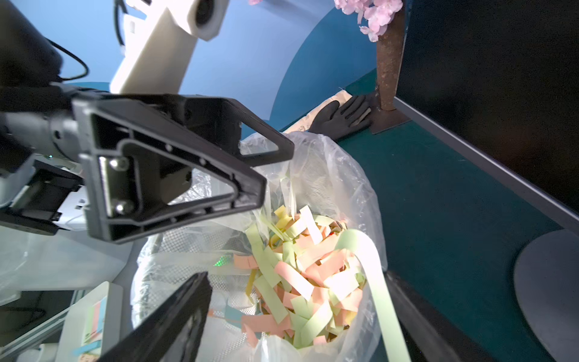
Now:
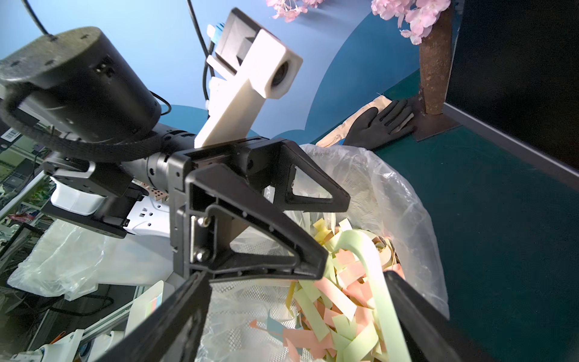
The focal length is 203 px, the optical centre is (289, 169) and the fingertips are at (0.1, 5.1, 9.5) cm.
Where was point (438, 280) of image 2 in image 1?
[380, 249]
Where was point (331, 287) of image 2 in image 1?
[290, 271]
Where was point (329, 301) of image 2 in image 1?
[288, 284]
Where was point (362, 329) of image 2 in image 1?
[318, 307]
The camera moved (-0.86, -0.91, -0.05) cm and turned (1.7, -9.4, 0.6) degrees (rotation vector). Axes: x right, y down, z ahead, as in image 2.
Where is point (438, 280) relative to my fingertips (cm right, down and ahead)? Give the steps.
Same point in image 1: (380, 249)
Lens distortion: small, but non-square pixels can throw off triangulation
Depth by eye ≈ 13.3 cm
Right of the camera ≈ 9.7 cm
Down from the camera ≈ 6.8 cm
Offset = (right, down, depth) - fingertips = (9.7, 6.8, 13.3) - (0.1, 5.1, 9.5) = (9.6, 1.7, 3.8) cm
Would closing now pinch that exact spot? no
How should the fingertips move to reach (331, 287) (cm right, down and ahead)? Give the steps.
Same point in image 1: (290, 271)
Lens distortion: small
Without the rotation = (290, 271) rotated by (-1.7, 9.4, -0.6) degrees = (325, 280)
Disparity in y = 280 - 287 = -7 px, too small to triangulate
Depth by eye ≈ 30.5 cm
Right of the camera ≈ 6.3 cm
Down from the camera ≈ 16.6 cm
Offset = (right, down, depth) - fingertips = (6.3, 16.6, 30.5) - (0.1, 5.1, 9.5) = (6.2, 11.5, 21.0) cm
Would closing now pinch that exact spot? no
